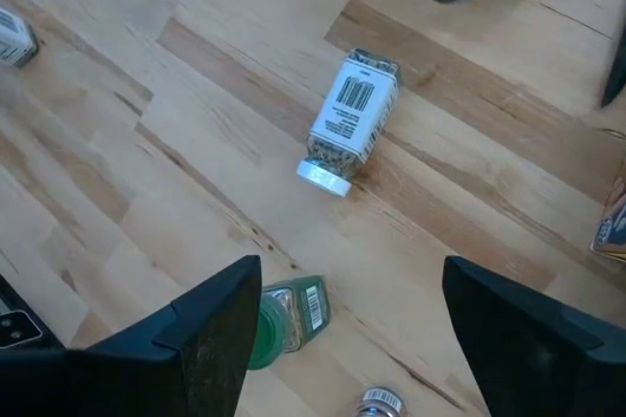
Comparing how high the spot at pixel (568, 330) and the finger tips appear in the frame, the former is lower.
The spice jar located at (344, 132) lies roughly 19.0 centimeters from the fingertips.
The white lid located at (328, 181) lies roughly 18.1 centimeters from the fingertips.
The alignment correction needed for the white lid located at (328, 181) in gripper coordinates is 0.3 centimeters to the left and 2.8 centimeters down.
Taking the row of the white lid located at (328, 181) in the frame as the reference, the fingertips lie below it.
